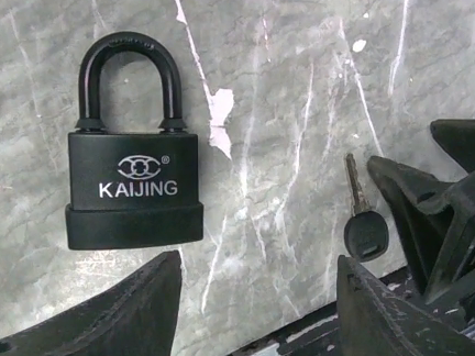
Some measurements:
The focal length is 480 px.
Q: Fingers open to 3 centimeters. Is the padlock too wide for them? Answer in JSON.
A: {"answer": true}
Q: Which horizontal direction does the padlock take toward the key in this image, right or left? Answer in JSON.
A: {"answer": "right"}
